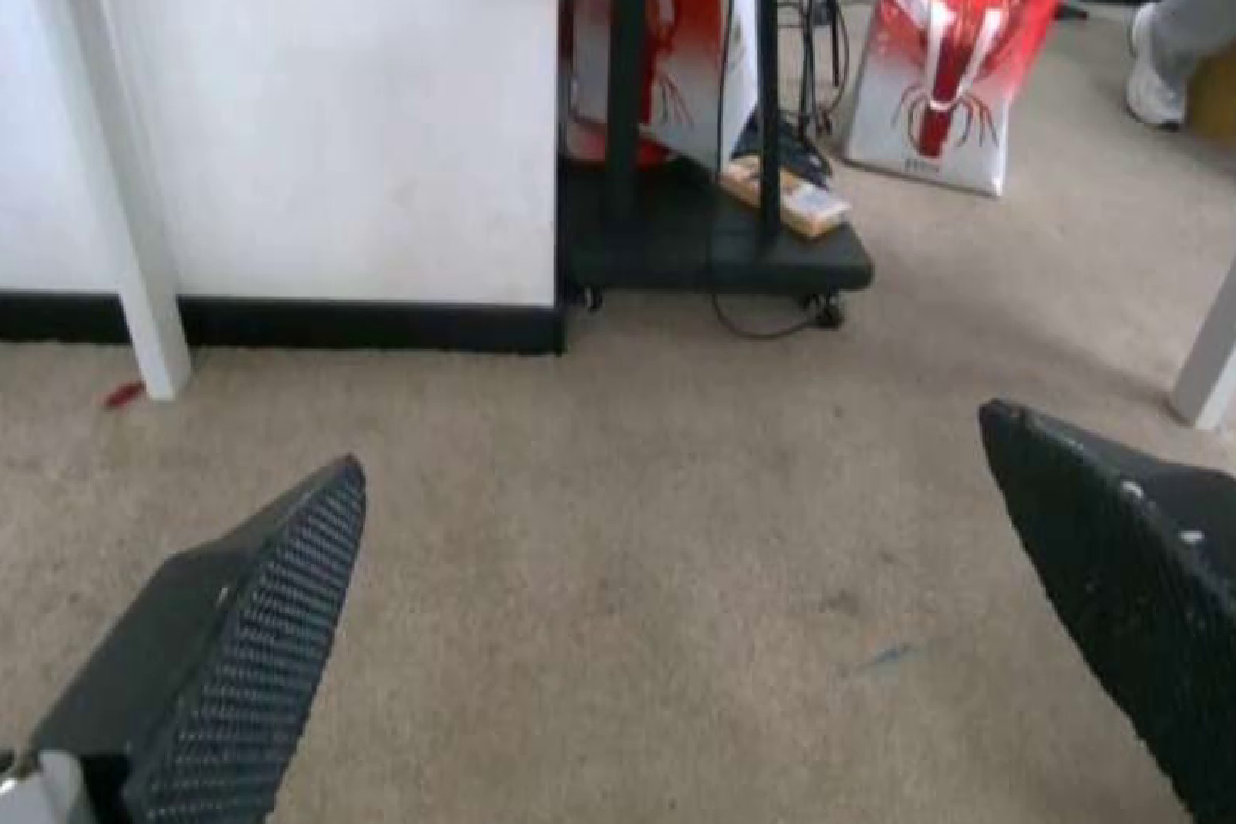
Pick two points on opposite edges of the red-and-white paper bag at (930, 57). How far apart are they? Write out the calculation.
True size ≈ 26.7 cm
Endpoints: (866, 43), (1023, 78)
Size in pixels = √((1023 - 866)² + (78 - 43)²) = 161 px
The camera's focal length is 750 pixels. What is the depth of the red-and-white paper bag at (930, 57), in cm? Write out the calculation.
Distance = focal length · true size / size in pixels = 750 · 26.7 / 161 = 124.4 cm
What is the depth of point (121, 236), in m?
0.719
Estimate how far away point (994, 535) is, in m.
0.755
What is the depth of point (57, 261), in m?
0.821
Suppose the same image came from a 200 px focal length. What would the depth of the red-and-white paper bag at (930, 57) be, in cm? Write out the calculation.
Distance = focal length · true size / size in pixels = 200 · 26.7 / 161 = 33.2 cm
